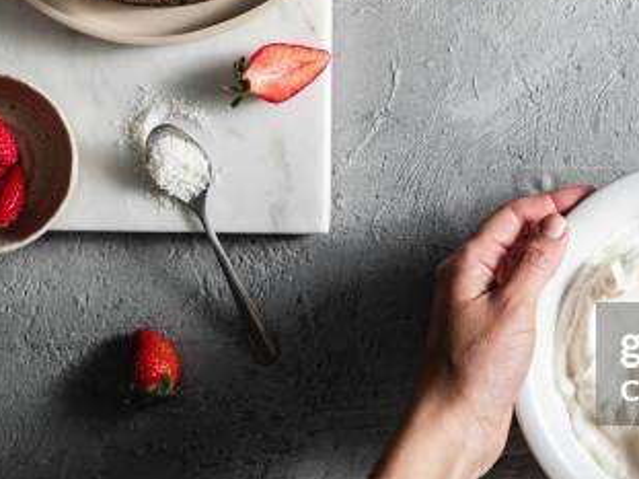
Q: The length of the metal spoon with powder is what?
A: It's 15 centimeters long.
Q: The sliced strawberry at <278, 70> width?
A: Close to 3 centimeters.
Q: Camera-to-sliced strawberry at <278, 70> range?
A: Depth: 109 centimeters.
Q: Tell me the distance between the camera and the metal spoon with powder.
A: It's about 109 centimeters away.
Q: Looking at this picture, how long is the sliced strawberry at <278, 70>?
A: 6 centimeters or so.
